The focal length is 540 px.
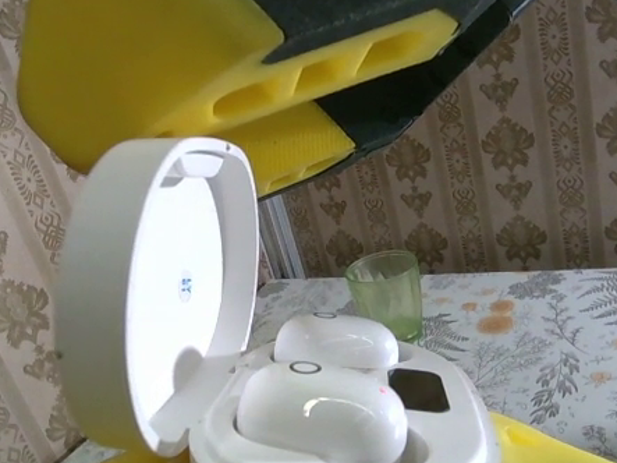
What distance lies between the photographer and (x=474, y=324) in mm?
609

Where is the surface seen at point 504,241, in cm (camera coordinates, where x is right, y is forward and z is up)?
(27.8, 75.2, -1.5)

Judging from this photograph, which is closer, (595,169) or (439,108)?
(595,169)

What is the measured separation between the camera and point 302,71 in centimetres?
8.1

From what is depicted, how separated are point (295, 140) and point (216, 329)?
65 millimetres

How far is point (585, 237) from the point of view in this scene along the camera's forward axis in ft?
2.282

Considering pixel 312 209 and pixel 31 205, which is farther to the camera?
pixel 312 209

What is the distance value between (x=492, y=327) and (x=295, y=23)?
581 millimetres

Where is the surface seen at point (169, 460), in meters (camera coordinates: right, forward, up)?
(-0.018, 0.070, -0.030)

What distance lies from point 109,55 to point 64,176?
0.618m

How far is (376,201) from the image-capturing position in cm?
82.9

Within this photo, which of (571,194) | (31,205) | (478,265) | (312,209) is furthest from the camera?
(312,209)

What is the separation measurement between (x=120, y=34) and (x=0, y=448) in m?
0.604

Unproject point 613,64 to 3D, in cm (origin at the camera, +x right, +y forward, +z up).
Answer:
(35.2, 60.9, 19.2)

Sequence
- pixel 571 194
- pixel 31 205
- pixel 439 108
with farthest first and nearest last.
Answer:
pixel 439 108 → pixel 571 194 → pixel 31 205

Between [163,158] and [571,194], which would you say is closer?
[163,158]

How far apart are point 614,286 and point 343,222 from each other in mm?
411

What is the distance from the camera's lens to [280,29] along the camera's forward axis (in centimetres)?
6.5

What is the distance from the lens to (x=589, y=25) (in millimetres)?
608

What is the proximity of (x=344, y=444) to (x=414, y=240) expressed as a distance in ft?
2.558

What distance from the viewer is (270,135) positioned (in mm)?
142

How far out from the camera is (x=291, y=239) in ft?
3.060

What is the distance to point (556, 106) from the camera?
655 mm
